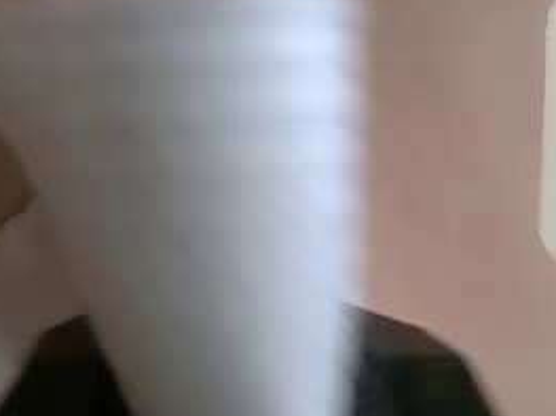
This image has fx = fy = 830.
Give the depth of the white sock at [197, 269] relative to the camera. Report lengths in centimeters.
6.4
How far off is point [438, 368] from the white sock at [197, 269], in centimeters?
2.1
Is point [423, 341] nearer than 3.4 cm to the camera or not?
no
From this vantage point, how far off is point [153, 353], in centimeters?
6.4
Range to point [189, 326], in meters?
0.064
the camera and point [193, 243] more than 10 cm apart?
no
